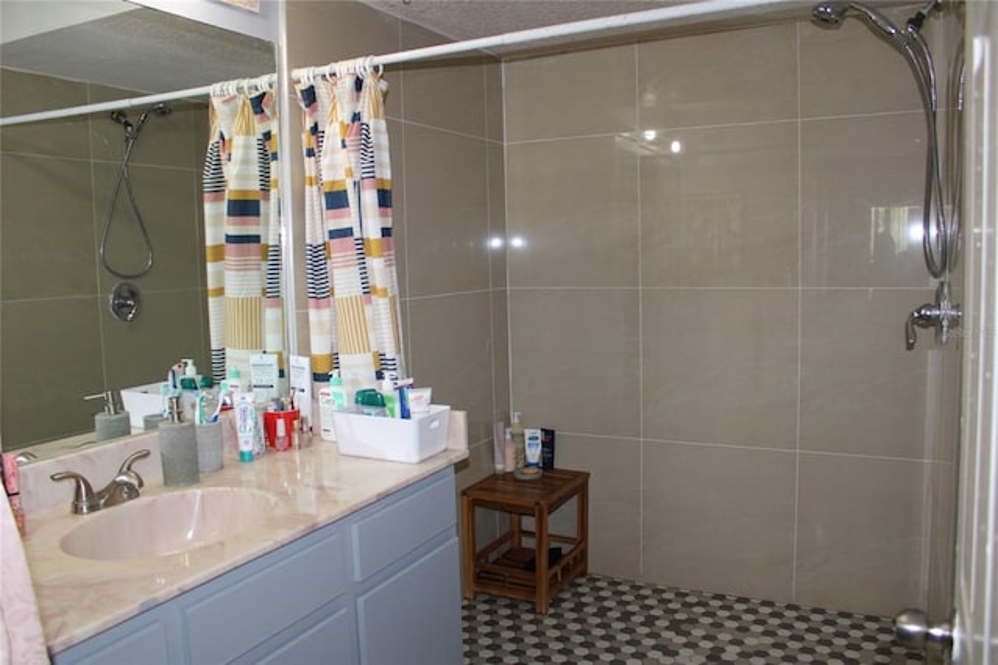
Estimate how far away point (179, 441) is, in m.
1.849
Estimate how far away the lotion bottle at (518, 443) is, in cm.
337.9
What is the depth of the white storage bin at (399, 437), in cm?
209.4
